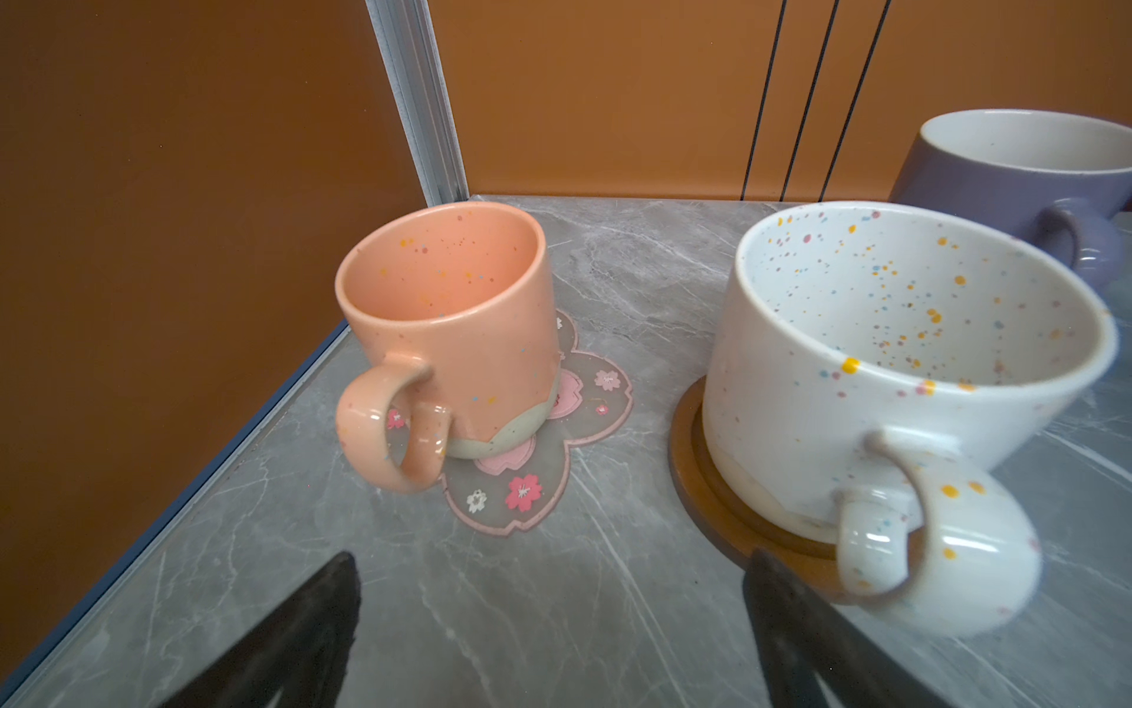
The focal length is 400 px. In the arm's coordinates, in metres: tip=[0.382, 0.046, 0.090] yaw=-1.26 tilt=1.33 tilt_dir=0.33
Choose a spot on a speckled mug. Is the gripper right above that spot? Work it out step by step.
Speckled mug: pixel (858, 393)
Going straight down, the gripper lands at: (564, 669)
Error right in the image ≈ 0.080 m
Error up in the image ≈ 0.031 m
Image right, in the arm's axes = (cos(yaw), sin(yaw)) = (cos(-1.26), sin(-1.26)) = (0.306, -0.952)
Image up, in the arm's axes = (-sin(yaw), cos(yaw)) = (0.952, 0.306)
Move = error right · image right + error up · image up = 0.080 · (0.306, -0.952) + 0.031 · (0.952, 0.306) = (0.054, -0.067) m
New position = tip + move = (0.382, 0.046) + (0.054, -0.067) = (0.436, -0.021) m
Distance to move = √(0.054² + (-0.067)²) = 0.086 m
Lined up (within 0.02 m)? 0.086 ≥ 0.02, so no
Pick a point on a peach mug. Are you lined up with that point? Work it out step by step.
Peach mug: pixel (466, 325)
Going straight down, the gripper lands at: (564, 669)
Error right in the image ≈ -0.028 m
Error up in the image ≈ 0.075 m
Image right, in the arm's axes = (cos(yaw), sin(yaw)) = (cos(-1.26), sin(-1.26)) = (0.306, -0.952)
Image up, in the arm's axes = (-sin(yaw), cos(yaw)) = (0.952, 0.306)
Move = error right · image right + error up · image up = -0.028 · (0.306, -0.952) + 0.075 · (0.952, 0.306) = (0.063, 0.050) m
New position = tip + move = (0.382, 0.046) + (0.063, 0.050) = (0.445, 0.096) m
Distance to move = √(0.063² + 0.050²) = 0.080 m
Lined up (within 0.02 m)? 0.080 ≥ 0.02, so no
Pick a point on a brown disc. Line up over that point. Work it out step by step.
Brown disc: pixel (723, 521)
Going straight down, the gripper lands at: (564, 669)
Error right in the image ≈ 0.068 m
Error up in the image ≈ 0.042 m
Image right, in the arm's axes = (cos(yaw), sin(yaw)) = (cos(-1.26), sin(-1.26)) = (0.306, -0.952)
Image up, in the arm's axes = (-sin(yaw), cos(yaw)) = (0.952, 0.306)
Move = error right · image right + error up · image up = 0.068 · (0.306, -0.952) + 0.042 · (0.952, 0.306) = (0.061, -0.052) m
New position = tip + move = (0.382, 0.046) + (0.061, -0.052) = (0.443, -0.006) m
Distance to move = √(0.061² + (-0.052)²) = 0.080 m
Lined up already (within 0.02 m)? 0.080 ≥ 0.02, so no
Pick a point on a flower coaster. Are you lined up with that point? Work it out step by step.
Flower coaster: pixel (526, 490)
Going straight down, the gripper lands at: (564, 669)
Error right in the image ≈ -0.017 m
Error up in the image ≈ 0.066 m
Image right, in the arm's axes = (cos(yaw), sin(yaw)) = (cos(-1.26), sin(-1.26)) = (0.306, -0.952)
Image up, in the arm's axes = (-sin(yaw), cos(yaw)) = (0.952, 0.306)
Move = error right · image right + error up · image up = -0.017 · (0.306, -0.952) + 0.066 · (0.952, 0.306) = (0.058, 0.036) m
New position = tip + move = (0.382, 0.046) + (0.058, 0.036) = (0.440, 0.082) m
Distance to move = √(0.058² + 0.036²) = 0.068 m
Lined up (within 0.02 m)? 0.068 ≥ 0.02, so no
